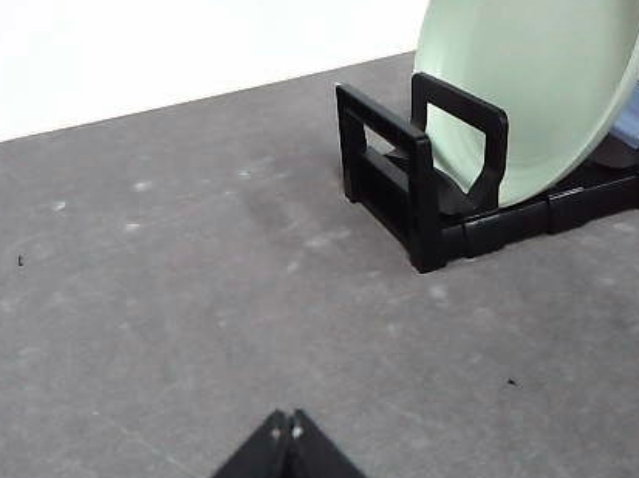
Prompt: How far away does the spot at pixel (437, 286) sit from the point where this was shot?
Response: About 0.381 metres from the camera.

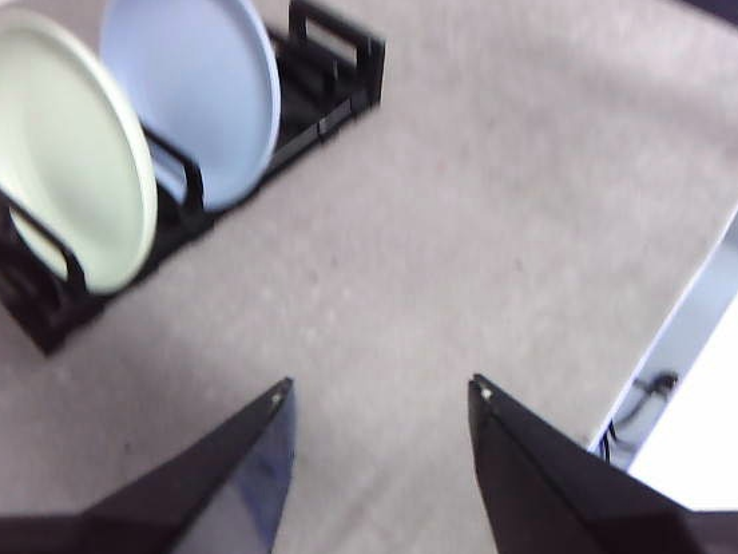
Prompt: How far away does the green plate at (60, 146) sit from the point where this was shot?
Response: About 0.468 metres from the camera.

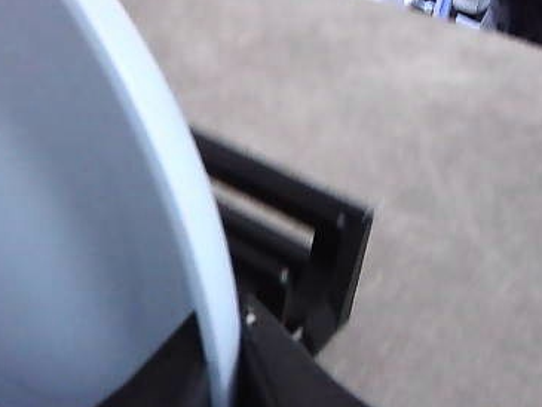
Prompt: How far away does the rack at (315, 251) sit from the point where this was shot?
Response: About 0.345 metres from the camera.

